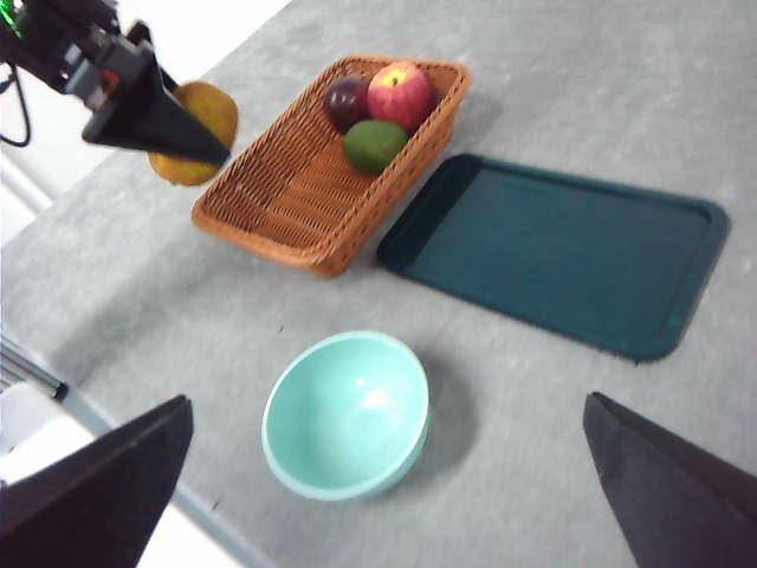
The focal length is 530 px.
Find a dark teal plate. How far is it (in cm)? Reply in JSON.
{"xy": [556, 253], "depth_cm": 45.3}
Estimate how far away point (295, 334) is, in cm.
48.8
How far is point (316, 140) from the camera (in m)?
0.623
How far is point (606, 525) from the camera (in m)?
0.326
